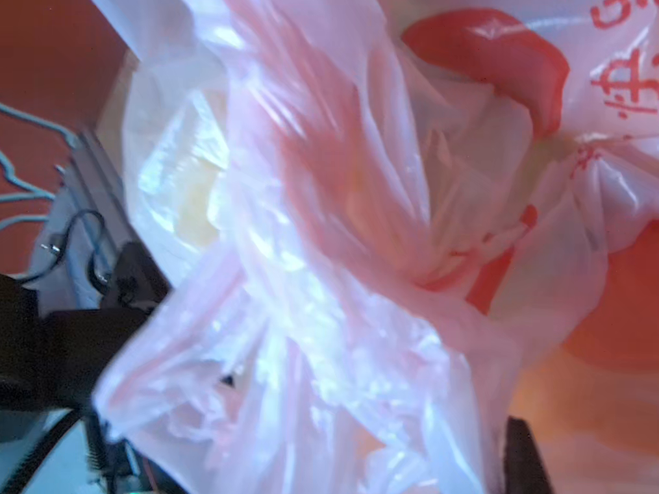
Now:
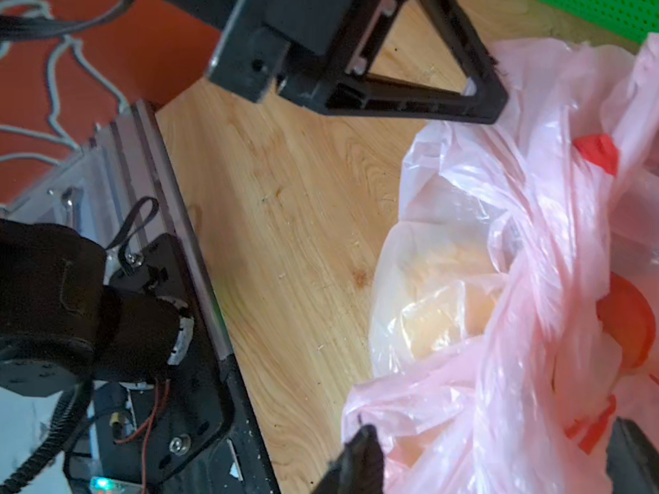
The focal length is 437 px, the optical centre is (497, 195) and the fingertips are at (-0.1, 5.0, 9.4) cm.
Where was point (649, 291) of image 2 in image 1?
[529, 7]
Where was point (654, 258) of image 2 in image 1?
out of view
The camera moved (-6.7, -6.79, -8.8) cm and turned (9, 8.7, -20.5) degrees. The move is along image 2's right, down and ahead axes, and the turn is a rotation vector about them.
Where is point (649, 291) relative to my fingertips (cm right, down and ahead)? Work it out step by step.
Same point in image 1: (529, 7)
Lens distortion: small
Corrected for the turn = (529, 7) rotated by (-9, -8.7, 20.5) degrees = (512, 94)
Parallax in y = 94 - 291 = -197 px
Pixels from centre = 94 - 195 = -101 px
Depth = (focal length * move down - pixels from centre * move ahead) / parallax = (437 * (-6.79) - (-101) * (-8.8)) / (-197) = (-2967.23 - 888.8) / (-197) = -3856.03 / (-197) = 19.6 cm
Right of the camera: about 6.8 cm
Down from the camera: about 4.0 cm
Offset = (right, down, depth) - fingertips = (6.8, 4.0, 19.6) - (-0.1, 5.0, 9.4) = (6.9, -1.0, 10.2) cm
Is that point where the fingertips would close? no
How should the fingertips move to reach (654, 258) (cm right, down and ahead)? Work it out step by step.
Same point in image 1: out of view, so can't triangulate
Estimated depth: about 20.3 cm
Right of the camera: about 7.3 cm
Down from the camera: about 2.7 cm
Offset = (right, down, depth) - fingertips = (7.3, 2.7, 20.3) - (-0.1, 5.0, 9.4) = (7.4, -2.3, 10.9) cm
Is that point where the fingertips would close? no
